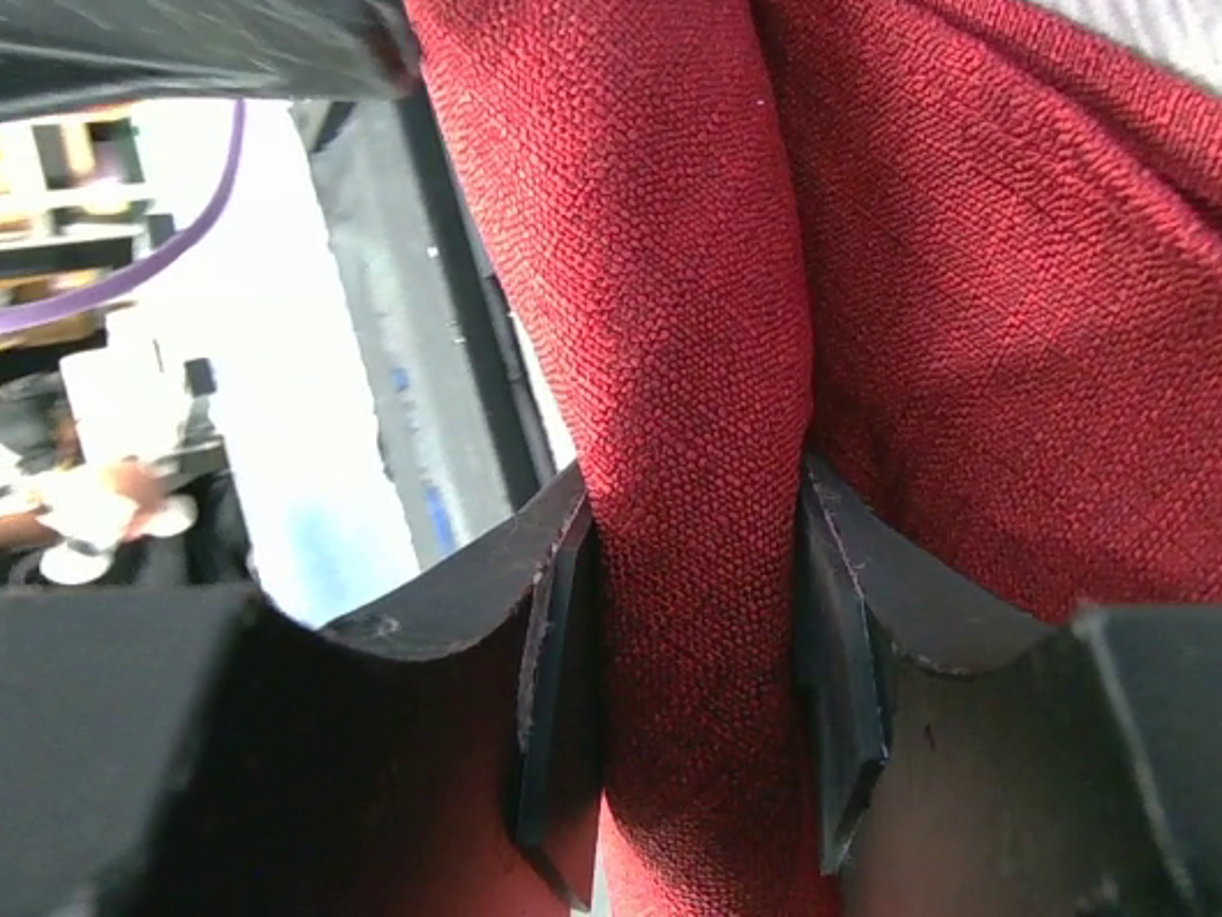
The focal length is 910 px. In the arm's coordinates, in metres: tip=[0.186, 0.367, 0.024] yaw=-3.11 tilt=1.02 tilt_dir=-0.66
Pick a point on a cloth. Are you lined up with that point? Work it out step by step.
Cloth: pixel (1116, 338)
Where the gripper would land if it went straight down: (729, 464)
Error right in the picture: about 0.061 m
Error up in the picture: about 0.034 m
Picture right, in the arm's axes = (cos(yaw), sin(yaw)) = (cos(-3.11), sin(-3.11)) = (-1.000, -0.032)
Picture up, in the arm's axes = (-sin(yaw), cos(yaw)) = (0.032, -1.000)
Move = error right * picture right + error up * picture up = 0.061 * (-1.000, -0.032) + 0.034 * (0.032, -1.000) = (-0.060, -0.036) m
New position = tip + move = (0.186, 0.367) + (-0.060, -0.036) = (0.126, 0.331) m
Length of the move = sqrt((-0.060)^2 + (-0.036)^2) = 0.070 m
Lined up (within 0.02 m)? 0.070 >= 0.02, so no
